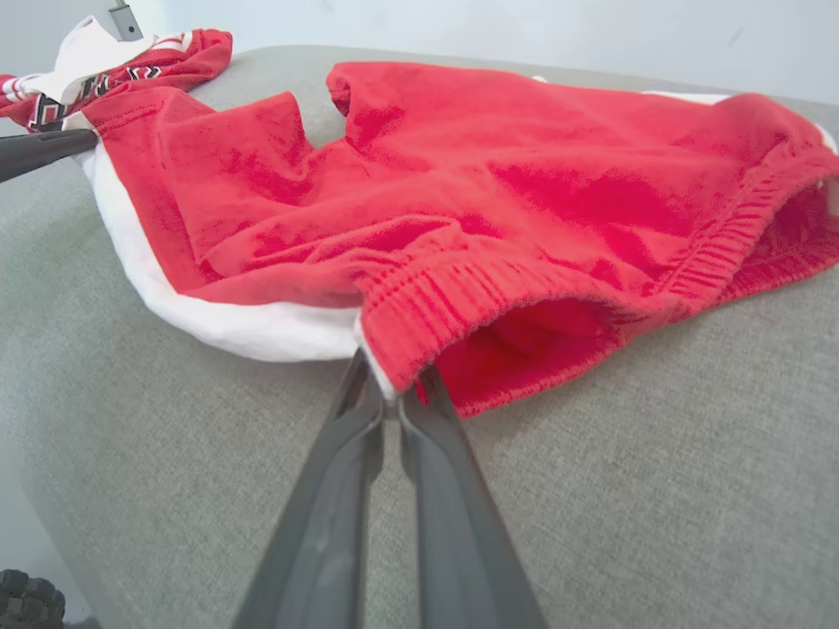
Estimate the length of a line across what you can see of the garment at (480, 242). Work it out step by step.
Actual size ≈ 33.4 cm
Edges: (99, 208), (814, 273)
Apparent size = sqrt((814 - 99)^2 + (273 - 208)^2) = 718 px
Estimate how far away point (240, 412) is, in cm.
17.3
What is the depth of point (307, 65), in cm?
42.8
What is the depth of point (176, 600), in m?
0.141
